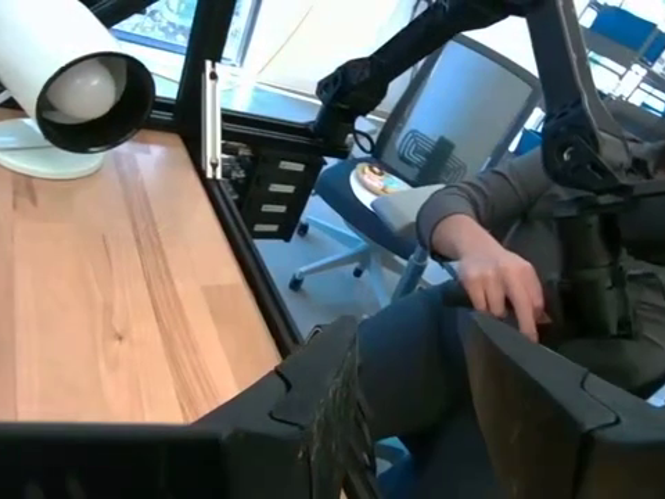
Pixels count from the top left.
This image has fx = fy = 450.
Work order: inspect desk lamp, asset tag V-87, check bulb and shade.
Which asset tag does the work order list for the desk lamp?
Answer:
The desk lamp's asset tag is V-87.
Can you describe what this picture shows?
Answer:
A wrist camera view past dark gripper jaws shows a wooden table with a white lamp, a black robot arm, a seated person and an office chair with a plate on it.
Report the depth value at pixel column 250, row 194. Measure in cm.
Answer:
Somewhere near 77.6 cm.
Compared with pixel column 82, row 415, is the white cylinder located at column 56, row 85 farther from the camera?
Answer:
Yes
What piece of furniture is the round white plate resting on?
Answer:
Chair
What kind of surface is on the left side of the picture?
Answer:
A light wooden tabletop
